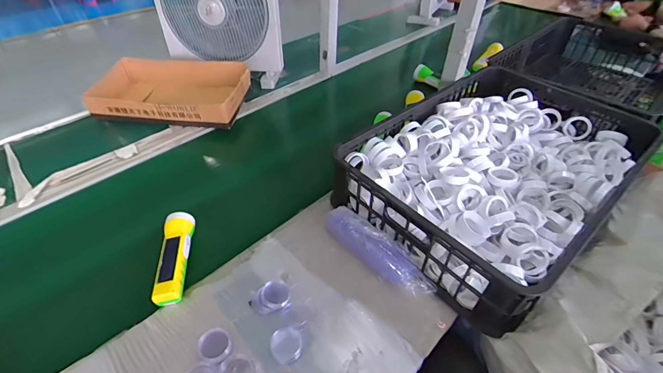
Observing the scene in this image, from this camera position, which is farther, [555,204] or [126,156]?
[126,156]

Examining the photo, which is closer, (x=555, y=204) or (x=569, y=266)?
(x=569, y=266)

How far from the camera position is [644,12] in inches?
56.34

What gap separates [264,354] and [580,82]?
3.877ft

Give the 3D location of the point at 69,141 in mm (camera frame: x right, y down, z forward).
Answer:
(-730, -125, 933)

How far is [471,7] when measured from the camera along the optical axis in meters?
0.72

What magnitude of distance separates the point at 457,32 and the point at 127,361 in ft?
2.85

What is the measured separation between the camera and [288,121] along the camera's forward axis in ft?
4.09

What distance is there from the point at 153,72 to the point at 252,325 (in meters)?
0.89

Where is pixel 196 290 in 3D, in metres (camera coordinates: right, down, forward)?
(-0.227, 0.174, 0.572)

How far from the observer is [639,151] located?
0.75 m

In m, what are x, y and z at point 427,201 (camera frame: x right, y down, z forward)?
(0.168, 0.026, 0.613)

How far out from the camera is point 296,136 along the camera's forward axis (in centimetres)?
128.2

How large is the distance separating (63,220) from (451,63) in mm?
974

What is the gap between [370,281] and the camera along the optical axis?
0.59m

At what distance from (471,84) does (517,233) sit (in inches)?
17.36

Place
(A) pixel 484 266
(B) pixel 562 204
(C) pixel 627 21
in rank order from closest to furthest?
1. (A) pixel 484 266
2. (B) pixel 562 204
3. (C) pixel 627 21

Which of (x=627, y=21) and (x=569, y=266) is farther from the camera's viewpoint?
(x=627, y=21)

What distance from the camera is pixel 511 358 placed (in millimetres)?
494

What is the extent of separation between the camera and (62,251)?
76.7 centimetres

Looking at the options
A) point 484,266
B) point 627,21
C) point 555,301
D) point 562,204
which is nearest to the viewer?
point 484,266

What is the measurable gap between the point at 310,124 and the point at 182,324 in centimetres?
87.0

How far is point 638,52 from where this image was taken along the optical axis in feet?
3.88
